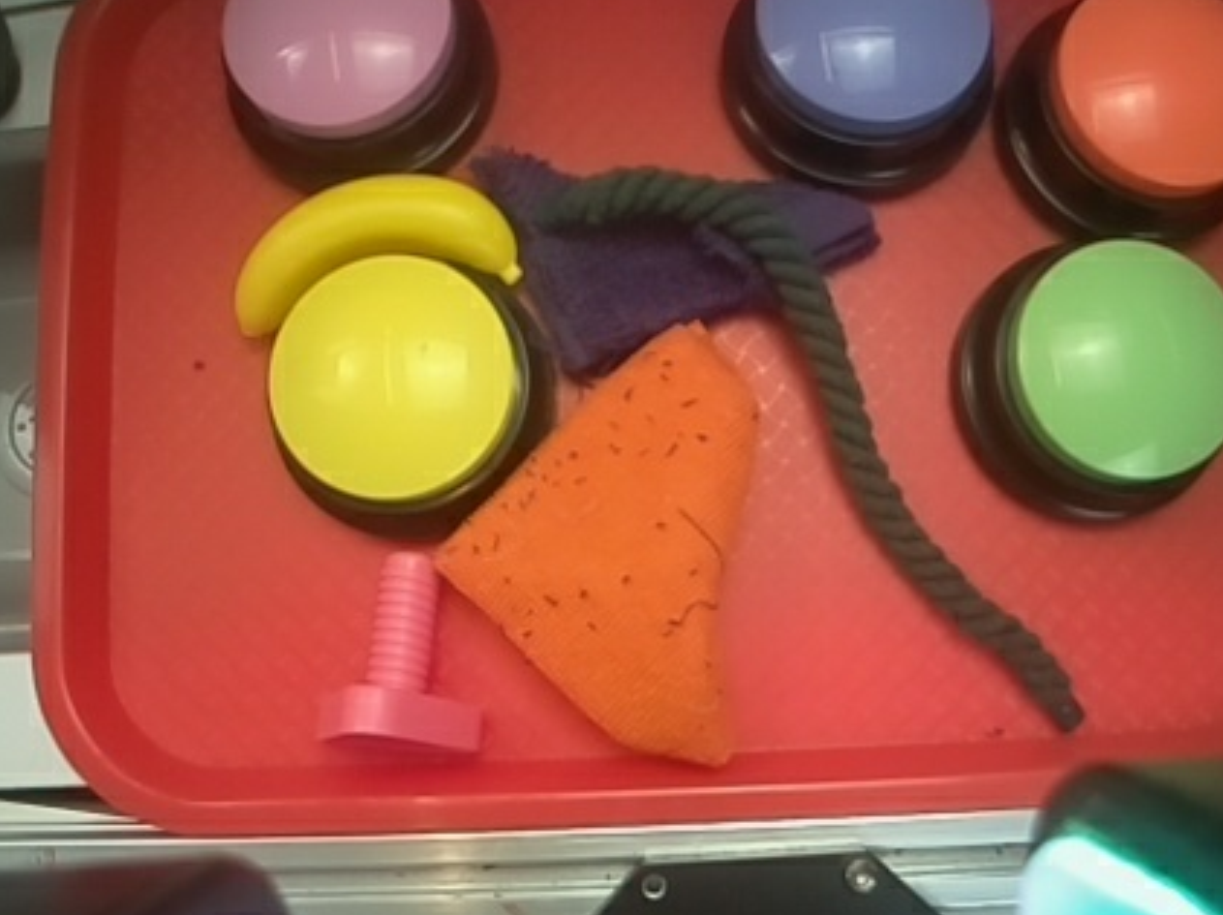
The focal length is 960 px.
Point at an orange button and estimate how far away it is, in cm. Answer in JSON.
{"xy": [1169, 97], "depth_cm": 26.9}
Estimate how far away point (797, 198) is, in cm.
29.2
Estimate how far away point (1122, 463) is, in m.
0.27
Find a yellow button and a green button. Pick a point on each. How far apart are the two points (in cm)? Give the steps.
Yellow button: pixel (393, 367), depth ≈ 26.7 cm
Green button: pixel (1128, 347), depth ≈ 26.7 cm
Difference in the image plane ≈ 20.7 cm
Depth difference = 26.7 - 26.7 = 0.0 cm
Straight-line distance = √(difference in the image plane² + depth difference²) = √(20.7² + 0.0²) = 20.7 cm
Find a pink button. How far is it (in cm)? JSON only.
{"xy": [341, 13], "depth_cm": 27.7}
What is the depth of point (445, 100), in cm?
28.8
